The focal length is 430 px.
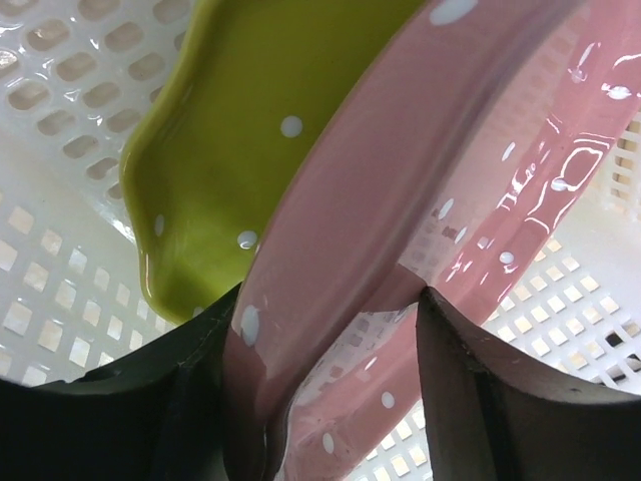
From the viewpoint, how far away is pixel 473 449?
0.263 feet

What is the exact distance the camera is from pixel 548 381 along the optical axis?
69mm

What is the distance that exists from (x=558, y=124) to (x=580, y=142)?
2.0 cm

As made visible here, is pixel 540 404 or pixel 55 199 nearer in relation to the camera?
pixel 540 404

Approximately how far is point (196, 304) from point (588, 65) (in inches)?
6.32

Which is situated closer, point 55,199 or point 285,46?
point 285,46

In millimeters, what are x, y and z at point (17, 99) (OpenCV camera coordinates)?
(-87, -40, 126)

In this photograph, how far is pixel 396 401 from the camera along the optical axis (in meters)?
0.16

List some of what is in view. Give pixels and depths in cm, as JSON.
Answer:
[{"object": "pink plate", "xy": [363, 181], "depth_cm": 7.9}]

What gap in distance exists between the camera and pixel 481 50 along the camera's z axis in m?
0.07

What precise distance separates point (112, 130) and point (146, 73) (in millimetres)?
22

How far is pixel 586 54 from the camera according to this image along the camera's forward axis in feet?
0.46

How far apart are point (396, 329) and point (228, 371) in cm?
6.4

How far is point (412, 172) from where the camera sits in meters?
0.08

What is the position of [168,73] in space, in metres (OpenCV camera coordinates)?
(-0.046, -0.051, 0.133)

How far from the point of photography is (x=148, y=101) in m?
0.14

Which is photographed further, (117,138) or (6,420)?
(117,138)

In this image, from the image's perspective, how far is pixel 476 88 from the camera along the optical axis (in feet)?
0.25
